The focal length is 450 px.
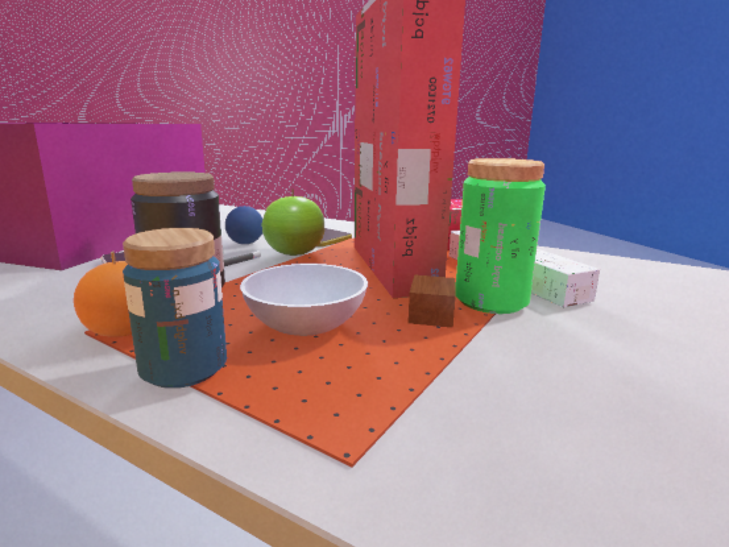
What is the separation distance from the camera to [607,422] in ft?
0.923

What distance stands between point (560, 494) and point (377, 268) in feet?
1.053

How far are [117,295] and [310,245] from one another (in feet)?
0.900

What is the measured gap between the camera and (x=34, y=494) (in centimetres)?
115.2

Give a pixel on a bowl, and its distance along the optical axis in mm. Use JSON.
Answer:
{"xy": [303, 290], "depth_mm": 433}

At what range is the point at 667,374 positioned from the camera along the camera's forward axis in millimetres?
336

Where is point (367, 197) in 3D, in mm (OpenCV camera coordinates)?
(3, -93, 547)

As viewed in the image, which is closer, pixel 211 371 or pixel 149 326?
pixel 149 326

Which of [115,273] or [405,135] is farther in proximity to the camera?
[405,135]

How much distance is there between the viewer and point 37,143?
0.488 metres

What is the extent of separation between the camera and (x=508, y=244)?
15.80 inches

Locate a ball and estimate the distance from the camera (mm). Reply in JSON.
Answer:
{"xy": [244, 224], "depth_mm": 631}

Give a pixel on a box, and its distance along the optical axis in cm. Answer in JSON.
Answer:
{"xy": [408, 120], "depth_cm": 40.8}

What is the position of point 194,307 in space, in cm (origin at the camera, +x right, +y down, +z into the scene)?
(-10.8, 2.1, 28.4)

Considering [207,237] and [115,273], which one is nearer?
[207,237]

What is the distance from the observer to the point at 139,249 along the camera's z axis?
0.267 metres

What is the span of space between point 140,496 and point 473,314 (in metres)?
1.130

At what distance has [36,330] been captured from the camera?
0.383 meters

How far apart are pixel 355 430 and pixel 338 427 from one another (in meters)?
0.010

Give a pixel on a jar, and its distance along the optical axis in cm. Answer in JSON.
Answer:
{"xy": [498, 233], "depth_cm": 40.0}

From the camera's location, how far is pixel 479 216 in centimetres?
40.5
